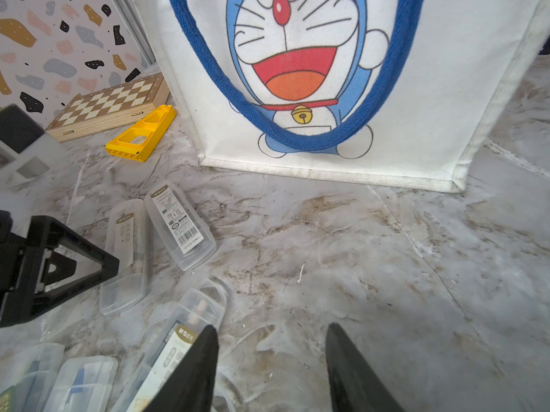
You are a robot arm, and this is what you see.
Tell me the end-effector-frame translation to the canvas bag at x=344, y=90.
0.059m right, then 0.081m up, then 0.150m forward
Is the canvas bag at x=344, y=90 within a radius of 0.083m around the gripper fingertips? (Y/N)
N
